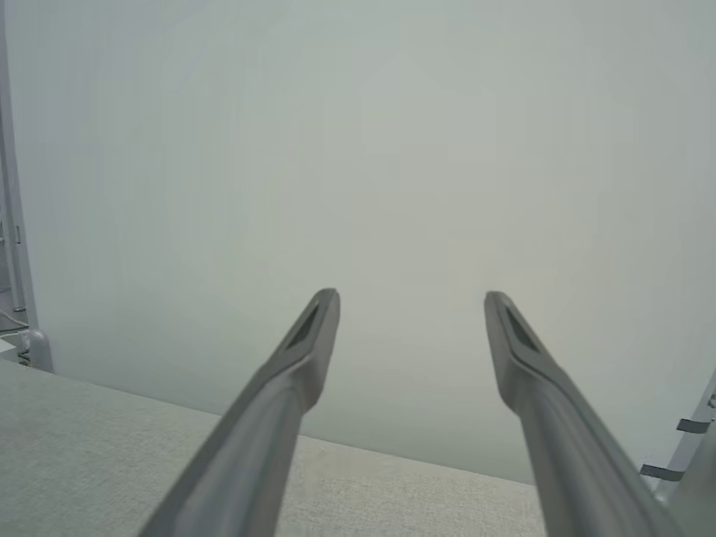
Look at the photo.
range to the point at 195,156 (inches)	23
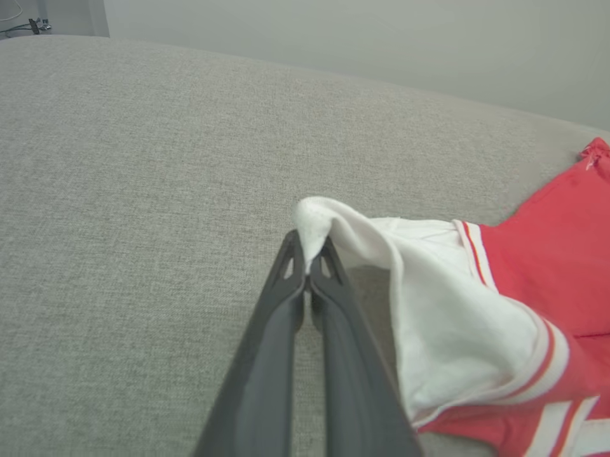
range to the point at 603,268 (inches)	8
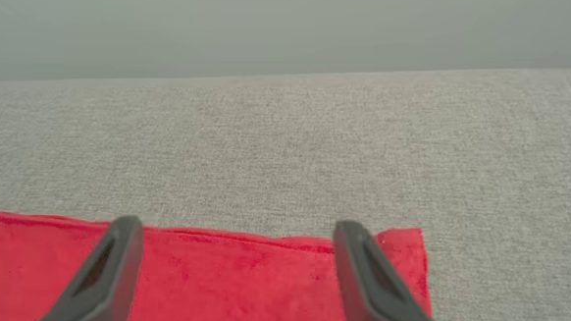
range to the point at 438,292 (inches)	8
